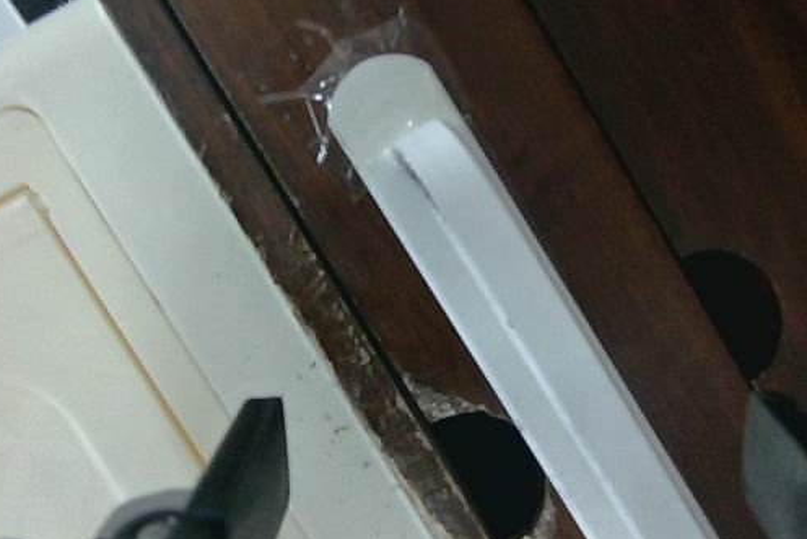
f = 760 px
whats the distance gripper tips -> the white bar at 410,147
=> 57 millimetres from the fingertips.
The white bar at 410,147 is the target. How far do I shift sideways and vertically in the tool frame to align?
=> You'd move 22 millimetres left and 49 millimetres up.
